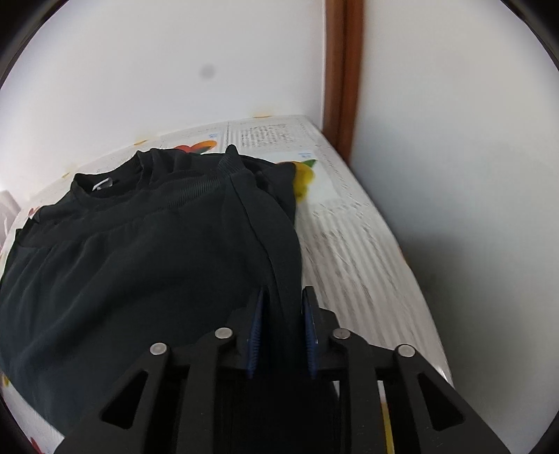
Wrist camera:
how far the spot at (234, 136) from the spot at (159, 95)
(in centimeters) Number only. 18.7
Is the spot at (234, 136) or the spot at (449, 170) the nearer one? spot at (449, 170)
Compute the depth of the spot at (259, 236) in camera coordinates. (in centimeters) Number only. 13.6
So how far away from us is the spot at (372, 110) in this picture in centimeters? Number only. 31.5
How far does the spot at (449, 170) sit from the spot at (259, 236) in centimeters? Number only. 24.4
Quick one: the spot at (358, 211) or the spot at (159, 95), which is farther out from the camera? spot at (159, 95)
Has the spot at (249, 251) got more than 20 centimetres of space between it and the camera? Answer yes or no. No
